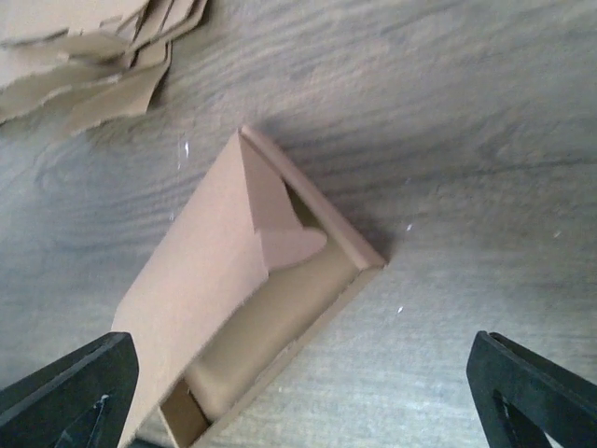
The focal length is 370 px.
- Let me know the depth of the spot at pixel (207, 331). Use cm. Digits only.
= 13.9
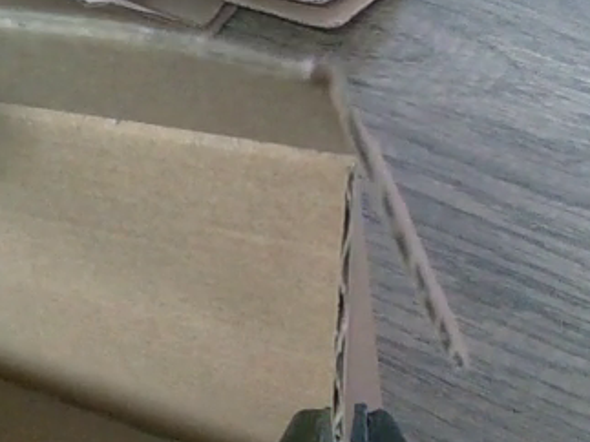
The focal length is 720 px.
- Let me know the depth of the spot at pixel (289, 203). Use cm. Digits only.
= 10.1
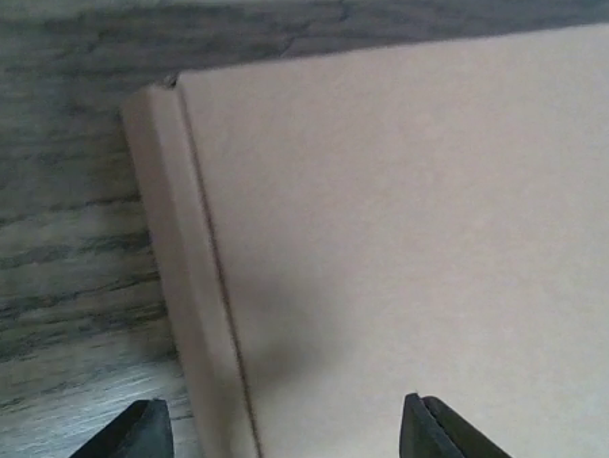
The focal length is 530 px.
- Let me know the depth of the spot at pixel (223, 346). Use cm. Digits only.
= 10.6
